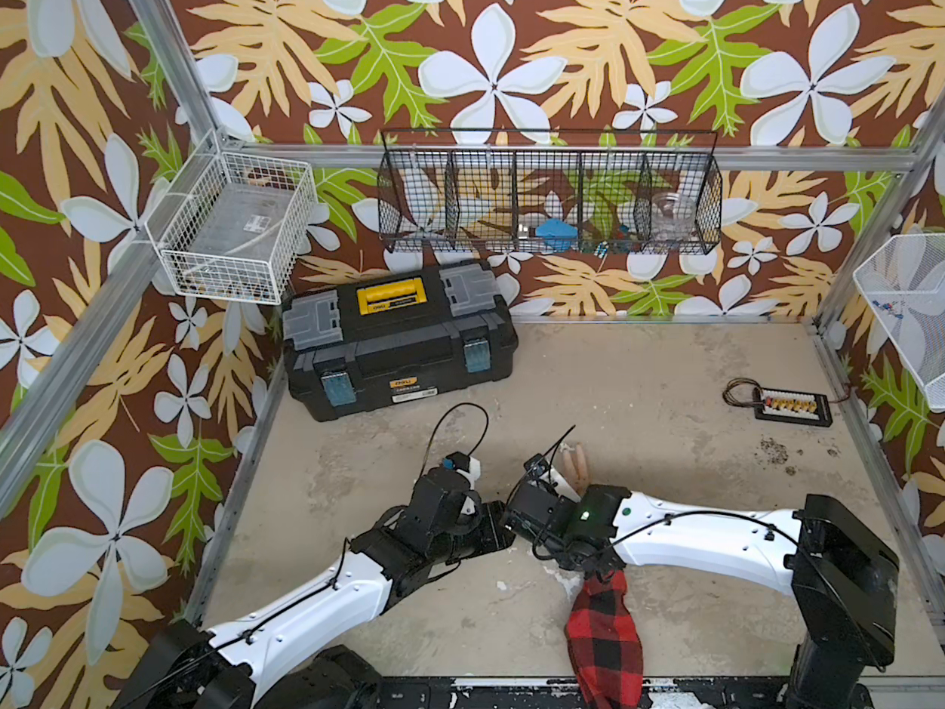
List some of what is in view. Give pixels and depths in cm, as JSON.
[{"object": "black plastic toolbox", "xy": [398, 338], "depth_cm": 97.0}, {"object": "blue object in basket", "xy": [559, 236], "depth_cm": 95.4}, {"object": "red black wire loop", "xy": [757, 400], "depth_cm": 108.3}, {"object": "black wire basket back", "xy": [494, 189], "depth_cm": 100.3}, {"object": "black charging board yellow connectors", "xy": [779, 405], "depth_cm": 106.5}]
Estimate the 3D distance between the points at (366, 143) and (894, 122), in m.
0.889
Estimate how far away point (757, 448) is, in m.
1.030
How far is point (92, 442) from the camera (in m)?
0.682
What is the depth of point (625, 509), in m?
0.582
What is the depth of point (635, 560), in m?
0.576
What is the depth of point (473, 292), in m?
1.023
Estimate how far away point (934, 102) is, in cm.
89.6
